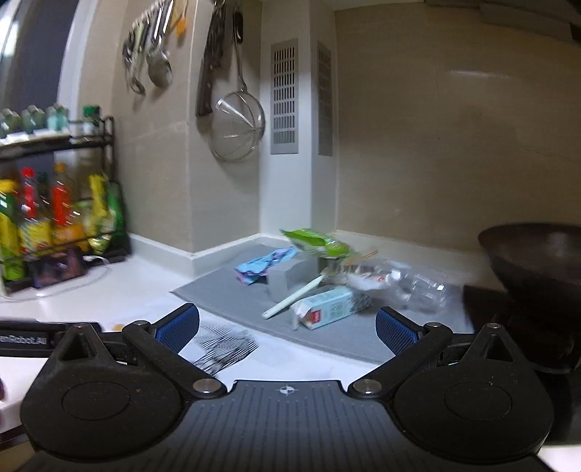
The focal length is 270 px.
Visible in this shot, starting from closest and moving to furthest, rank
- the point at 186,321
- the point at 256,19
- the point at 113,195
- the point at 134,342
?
the point at 134,342, the point at 186,321, the point at 256,19, the point at 113,195

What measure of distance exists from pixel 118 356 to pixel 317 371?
245mm

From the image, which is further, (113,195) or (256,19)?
(113,195)

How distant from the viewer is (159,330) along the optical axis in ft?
0.290

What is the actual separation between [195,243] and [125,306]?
0.189 metres

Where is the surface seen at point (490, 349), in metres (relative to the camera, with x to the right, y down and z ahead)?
(0.070, 0.037, 0.071)

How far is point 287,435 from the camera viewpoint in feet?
0.136

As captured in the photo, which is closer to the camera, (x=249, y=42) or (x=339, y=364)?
(x=339, y=364)

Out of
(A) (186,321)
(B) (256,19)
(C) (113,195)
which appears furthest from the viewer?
(C) (113,195)

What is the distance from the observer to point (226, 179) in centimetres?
54.2

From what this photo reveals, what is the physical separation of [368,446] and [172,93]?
59.4cm

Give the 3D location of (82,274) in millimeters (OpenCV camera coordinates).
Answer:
(-533, 72, 521)

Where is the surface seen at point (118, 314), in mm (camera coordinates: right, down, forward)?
(-302, 119, 379)

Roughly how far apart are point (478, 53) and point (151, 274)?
0.917 meters

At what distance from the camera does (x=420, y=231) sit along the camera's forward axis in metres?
0.576

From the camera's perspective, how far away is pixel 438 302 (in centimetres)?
36.4

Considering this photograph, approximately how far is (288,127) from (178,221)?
309 millimetres

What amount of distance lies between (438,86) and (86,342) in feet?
2.220

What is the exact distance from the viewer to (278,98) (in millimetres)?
539

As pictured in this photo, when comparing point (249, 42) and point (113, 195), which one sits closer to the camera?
point (249, 42)

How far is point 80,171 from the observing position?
2.037ft

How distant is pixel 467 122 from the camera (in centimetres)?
44.5

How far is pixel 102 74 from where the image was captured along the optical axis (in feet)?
1.869
